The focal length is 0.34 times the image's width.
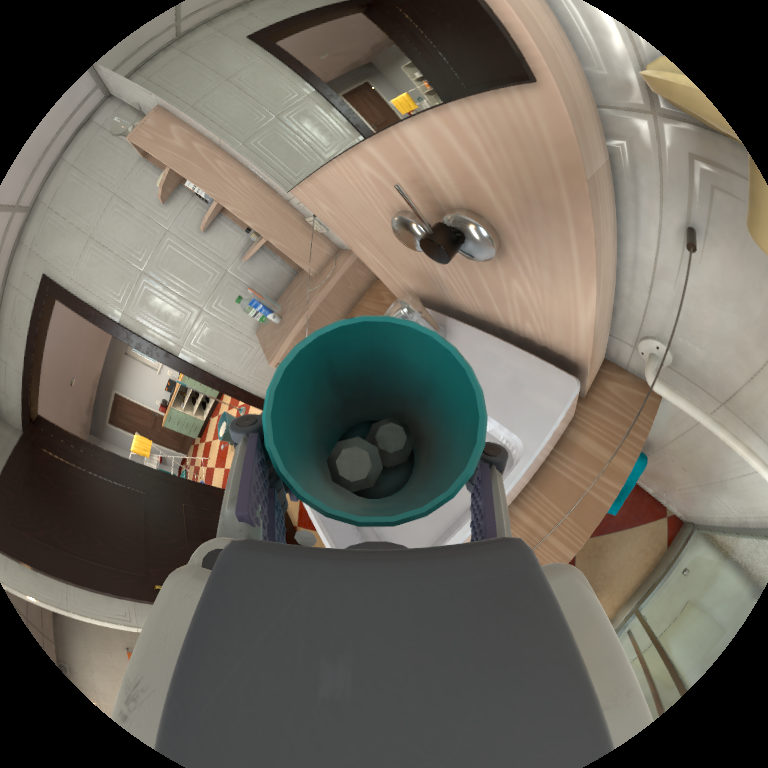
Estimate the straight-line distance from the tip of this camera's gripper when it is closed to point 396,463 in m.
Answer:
0.03

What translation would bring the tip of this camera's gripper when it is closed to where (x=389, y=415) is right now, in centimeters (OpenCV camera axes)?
(0.9, -0.3, 3.6)

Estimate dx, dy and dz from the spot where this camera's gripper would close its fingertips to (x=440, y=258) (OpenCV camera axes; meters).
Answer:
(0.068, -0.164, 0.133)

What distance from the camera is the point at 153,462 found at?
244.8cm

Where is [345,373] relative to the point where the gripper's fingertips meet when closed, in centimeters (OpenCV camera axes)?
(-1.3, -2.8, -1.0)

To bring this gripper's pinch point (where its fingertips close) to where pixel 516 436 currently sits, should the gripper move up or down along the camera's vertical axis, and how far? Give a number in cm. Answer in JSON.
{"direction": "down", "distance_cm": 4.9}

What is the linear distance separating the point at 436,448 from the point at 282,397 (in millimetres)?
76

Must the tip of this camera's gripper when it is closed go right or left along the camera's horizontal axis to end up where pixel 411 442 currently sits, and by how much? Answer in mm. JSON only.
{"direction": "right", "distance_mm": 21}

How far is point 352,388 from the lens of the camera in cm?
13.5

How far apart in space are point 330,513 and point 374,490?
98 millimetres

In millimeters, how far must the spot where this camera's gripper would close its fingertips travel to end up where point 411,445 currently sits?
32

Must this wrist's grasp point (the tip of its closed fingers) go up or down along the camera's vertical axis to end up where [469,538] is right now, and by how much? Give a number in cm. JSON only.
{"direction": "down", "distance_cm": 20.3}

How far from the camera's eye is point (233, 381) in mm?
1201

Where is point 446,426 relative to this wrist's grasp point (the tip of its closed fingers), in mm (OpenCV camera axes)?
(33, -4, -20)

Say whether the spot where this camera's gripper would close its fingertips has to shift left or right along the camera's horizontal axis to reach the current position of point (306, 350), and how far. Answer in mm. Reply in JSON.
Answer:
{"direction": "left", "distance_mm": 23}

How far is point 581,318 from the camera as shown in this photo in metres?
0.23

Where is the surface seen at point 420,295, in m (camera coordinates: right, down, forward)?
(0.083, -0.202, 0.567)

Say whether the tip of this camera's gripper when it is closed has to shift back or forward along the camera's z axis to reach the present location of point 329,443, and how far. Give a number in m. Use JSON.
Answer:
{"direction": "forward", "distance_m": 0.023}

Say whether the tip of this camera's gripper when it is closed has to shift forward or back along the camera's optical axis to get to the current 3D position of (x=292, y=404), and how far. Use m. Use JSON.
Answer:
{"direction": "back", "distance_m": 0.034}

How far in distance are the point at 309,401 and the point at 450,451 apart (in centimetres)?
6.4
